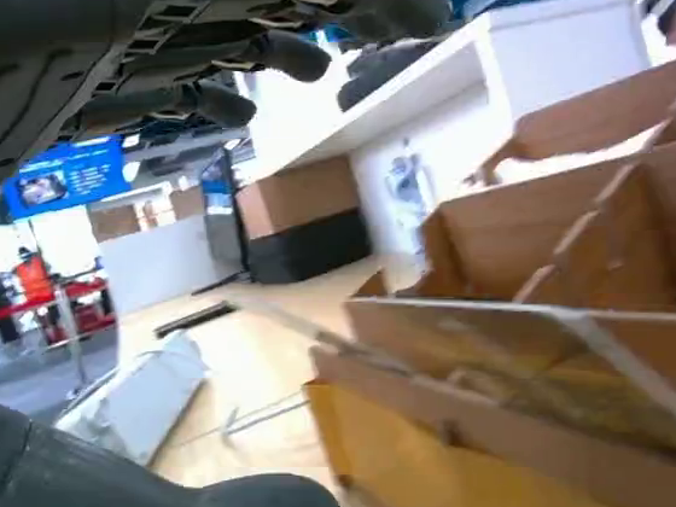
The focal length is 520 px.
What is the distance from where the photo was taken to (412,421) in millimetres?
162

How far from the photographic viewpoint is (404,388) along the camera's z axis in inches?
6.30

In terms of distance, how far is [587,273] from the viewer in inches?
6.49

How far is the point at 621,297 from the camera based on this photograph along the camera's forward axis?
170mm

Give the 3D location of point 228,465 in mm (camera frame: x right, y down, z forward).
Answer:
(-62, 120, 289)

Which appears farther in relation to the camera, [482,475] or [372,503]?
[372,503]

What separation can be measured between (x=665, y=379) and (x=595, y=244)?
0.062 metres

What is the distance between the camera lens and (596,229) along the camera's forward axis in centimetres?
16.7

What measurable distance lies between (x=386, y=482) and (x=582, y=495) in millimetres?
100

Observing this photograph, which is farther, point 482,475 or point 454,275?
point 454,275

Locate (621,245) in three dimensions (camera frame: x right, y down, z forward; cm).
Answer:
(9.2, -0.3, 17.1)

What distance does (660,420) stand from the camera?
0.083 m

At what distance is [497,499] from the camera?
132mm

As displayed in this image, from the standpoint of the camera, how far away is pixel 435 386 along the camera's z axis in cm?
14.6

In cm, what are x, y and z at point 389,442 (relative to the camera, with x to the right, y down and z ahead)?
(1.8, 6.6, 18.0)

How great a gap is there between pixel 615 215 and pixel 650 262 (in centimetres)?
2.2

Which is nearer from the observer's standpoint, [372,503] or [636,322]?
[636,322]

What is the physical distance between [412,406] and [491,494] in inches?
1.34

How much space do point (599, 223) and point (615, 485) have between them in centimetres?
9.2

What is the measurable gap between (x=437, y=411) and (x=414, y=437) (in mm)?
22

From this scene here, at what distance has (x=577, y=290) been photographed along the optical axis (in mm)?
163
